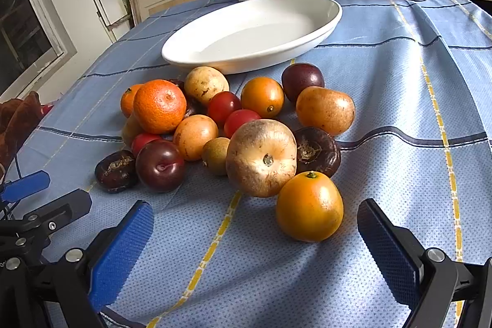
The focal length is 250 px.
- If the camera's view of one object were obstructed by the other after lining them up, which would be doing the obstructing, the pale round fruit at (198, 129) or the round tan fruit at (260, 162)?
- the round tan fruit
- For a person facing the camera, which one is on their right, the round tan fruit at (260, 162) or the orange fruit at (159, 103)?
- the orange fruit
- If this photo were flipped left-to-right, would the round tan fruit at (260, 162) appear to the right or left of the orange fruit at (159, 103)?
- left
